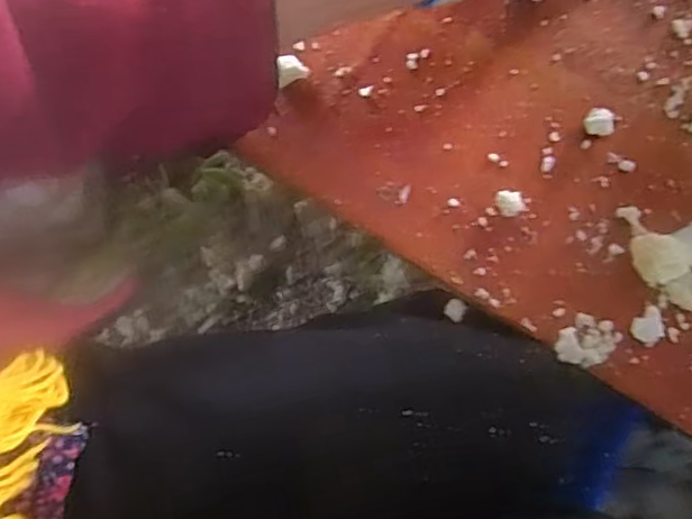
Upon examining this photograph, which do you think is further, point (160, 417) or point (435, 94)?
point (435, 94)

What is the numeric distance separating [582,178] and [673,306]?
8.5 centimetres

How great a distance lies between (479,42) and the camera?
38.0 centimetres

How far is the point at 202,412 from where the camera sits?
1.040 ft

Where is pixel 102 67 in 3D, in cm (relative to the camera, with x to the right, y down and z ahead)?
(-10.4, -8.3, 29.0)

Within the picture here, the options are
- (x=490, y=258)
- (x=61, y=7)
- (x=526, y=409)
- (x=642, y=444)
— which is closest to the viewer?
(x=61, y=7)

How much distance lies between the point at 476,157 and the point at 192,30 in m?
0.16

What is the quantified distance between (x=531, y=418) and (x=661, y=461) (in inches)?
8.83

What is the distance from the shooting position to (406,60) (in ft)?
1.24

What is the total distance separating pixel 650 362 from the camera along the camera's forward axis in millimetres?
332

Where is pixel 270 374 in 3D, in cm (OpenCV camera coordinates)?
(-3.7, 5.7, 32.4)

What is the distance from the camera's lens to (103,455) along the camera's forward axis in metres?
0.31

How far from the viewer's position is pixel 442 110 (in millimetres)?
369

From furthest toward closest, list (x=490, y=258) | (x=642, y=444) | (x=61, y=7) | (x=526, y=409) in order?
(x=642, y=444), (x=490, y=258), (x=526, y=409), (x=61, y=7)

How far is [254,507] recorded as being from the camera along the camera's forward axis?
0.32m

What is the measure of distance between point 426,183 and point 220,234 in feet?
1.33

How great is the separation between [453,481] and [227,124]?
0.21 m

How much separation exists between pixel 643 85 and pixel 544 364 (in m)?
0.18

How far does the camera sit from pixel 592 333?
0.33 m

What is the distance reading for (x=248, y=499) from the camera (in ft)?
1.05

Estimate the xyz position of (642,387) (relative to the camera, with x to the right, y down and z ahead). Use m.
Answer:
(0.153, 0.066, 0.329)

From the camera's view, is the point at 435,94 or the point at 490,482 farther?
the point at 435,94

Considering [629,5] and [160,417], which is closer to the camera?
[160,417]
